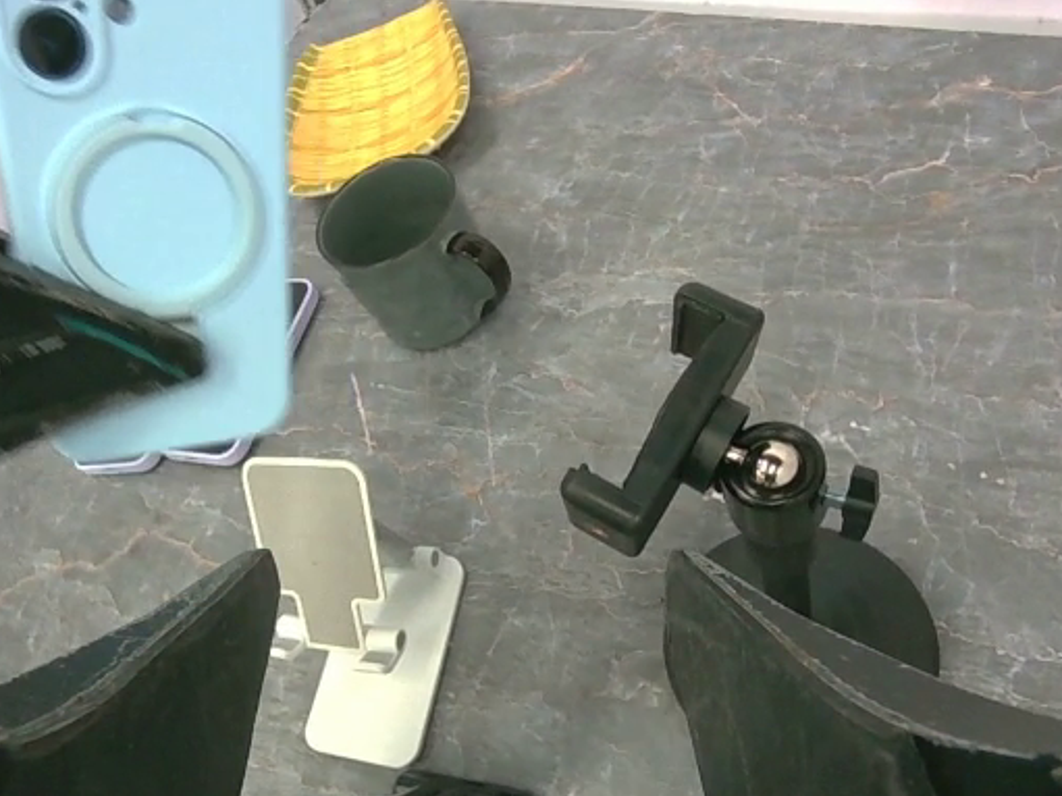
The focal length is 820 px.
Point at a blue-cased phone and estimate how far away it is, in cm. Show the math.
Position in the image: (136, 71)
Endpoints: (7, 210), (285, 201)
Size in pixels = sqrt((285 - 7)**2 + (210 - 201)**2) = 278 px
Actual size ~ 7.2 cm
Distance from the camera = focal length * actual size / size in pixels = 820 * 7.2 / 278 = 21.2 cm
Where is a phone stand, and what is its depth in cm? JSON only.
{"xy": [375, 601], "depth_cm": 35.9}
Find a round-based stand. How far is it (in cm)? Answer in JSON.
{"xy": [865, 597], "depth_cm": 34.4}
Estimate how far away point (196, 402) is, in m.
0.253
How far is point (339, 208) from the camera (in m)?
0.497
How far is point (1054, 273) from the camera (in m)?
0.401
